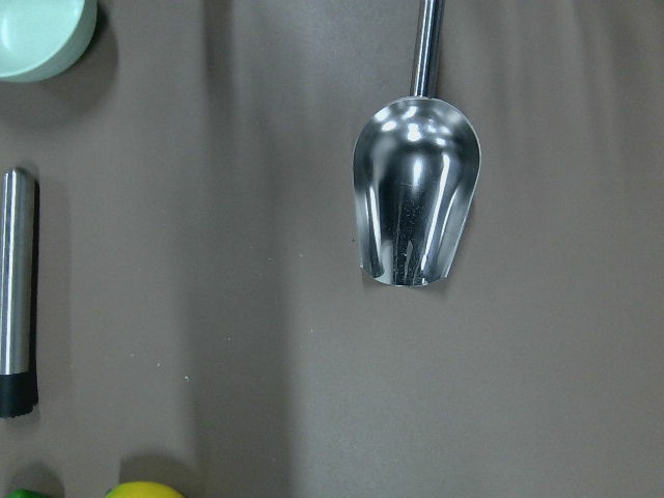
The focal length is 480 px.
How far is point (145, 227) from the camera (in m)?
0.411
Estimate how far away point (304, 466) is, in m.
0.395
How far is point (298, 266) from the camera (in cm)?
40.2
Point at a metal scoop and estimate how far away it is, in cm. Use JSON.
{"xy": [416, 161], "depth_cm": 36.9}
